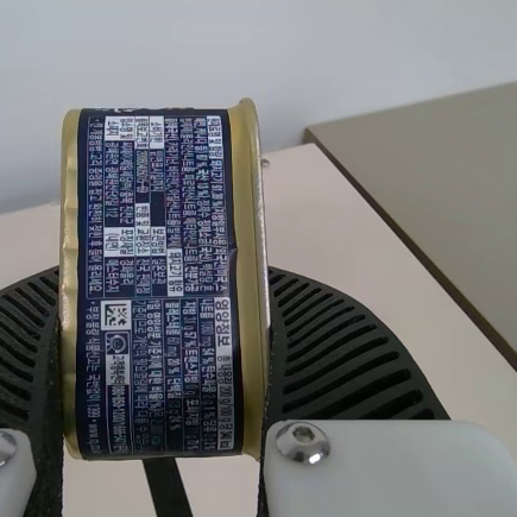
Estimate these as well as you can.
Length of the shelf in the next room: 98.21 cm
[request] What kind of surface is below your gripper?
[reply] It is a plain, smooth, pale surface, like a tabletop.
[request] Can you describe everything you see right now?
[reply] A gold-coloured can with a dark blue label covered in small Korean text is turned on its side between my black, ribbed gripper fingers. Below is a pale surface, with a plain light wall behind and a flat greyish-beige panel or box on the right. White gripper parts with metal screws show at the bottom edges.
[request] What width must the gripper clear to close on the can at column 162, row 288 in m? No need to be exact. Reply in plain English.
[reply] The can at column 162, row 288 is roughly 0.04 metres across.
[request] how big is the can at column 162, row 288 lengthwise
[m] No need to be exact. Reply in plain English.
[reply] The estimate for the length of the can at column 162, row 288 is 0.08 metres.
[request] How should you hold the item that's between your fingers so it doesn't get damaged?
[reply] Grip it firmly but without denting it.
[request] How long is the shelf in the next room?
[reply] 98.21 cm
